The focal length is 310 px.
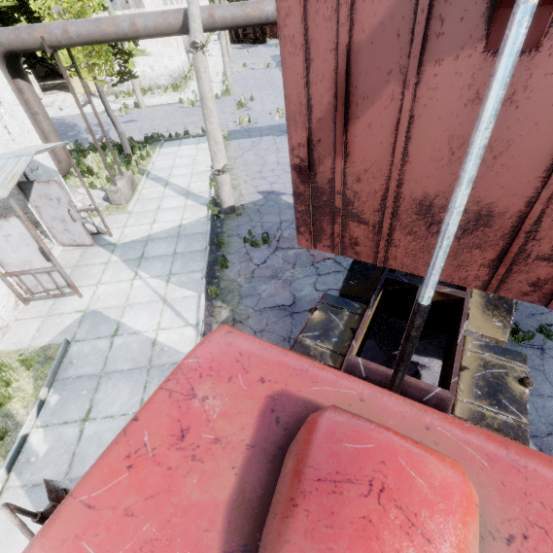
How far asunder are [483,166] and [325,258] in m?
6.29

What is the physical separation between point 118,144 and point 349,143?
61.0ft

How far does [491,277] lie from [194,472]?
2.97m

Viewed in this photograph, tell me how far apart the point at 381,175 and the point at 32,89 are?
520 inches

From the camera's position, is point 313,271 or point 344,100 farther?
point 313,271

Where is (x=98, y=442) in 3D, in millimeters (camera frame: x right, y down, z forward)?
(-3140, 2940, 5387)

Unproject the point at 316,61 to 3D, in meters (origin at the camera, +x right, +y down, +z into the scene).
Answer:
(0.30, -1.63, 2.44)

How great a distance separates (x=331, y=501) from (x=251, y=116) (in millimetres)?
21901

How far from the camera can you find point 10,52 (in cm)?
926

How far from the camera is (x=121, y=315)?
25.4 ft

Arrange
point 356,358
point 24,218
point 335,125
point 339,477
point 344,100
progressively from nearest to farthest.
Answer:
point 339,477 < point 344,100 < point 335,125 < point 356,358 < point 24,218

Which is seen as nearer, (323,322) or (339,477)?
(339,477)

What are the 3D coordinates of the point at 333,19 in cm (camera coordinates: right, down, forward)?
(40, -176, 222)

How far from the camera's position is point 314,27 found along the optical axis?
90.6 inches

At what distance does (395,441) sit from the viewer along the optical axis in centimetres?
132

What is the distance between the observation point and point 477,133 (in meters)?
1.92

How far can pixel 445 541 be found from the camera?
1075 mm

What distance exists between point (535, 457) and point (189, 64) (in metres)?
42.6

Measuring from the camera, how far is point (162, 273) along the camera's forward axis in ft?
29.0

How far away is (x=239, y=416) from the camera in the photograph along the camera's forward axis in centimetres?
174

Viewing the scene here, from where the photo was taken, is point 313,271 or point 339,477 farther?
point 313,271

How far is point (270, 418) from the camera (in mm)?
1713

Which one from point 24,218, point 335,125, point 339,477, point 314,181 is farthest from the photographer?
point 24,218
